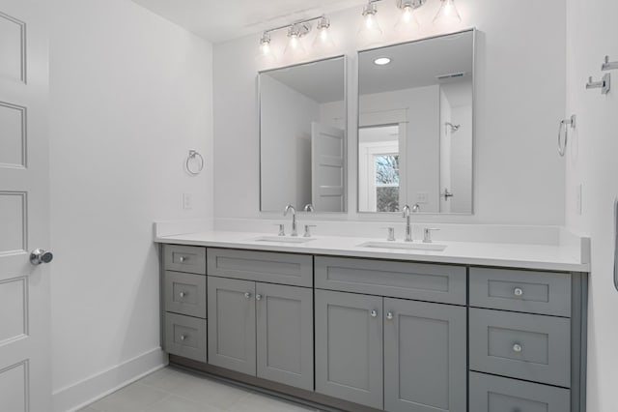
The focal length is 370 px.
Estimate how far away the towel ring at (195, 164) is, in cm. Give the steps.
Endpoints: (194, 149), (194, 176)
True span ≈ 20.3 cm
Apparent span = 176 - 149 = 27 px
Depth = focal length × true span / apparent span = 370 × 20.3 / 27 = 278.2 cm
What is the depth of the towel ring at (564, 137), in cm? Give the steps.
Endpoints: (568, 117), (563, 156)
True span ≈ 19.4 cm
Apparent span = √((568 - 563)² + (156 - 117)²) = 39 px
Depth = focal length × true span / apparent span = 370 × 19.4 / 39 = 184.1 cm
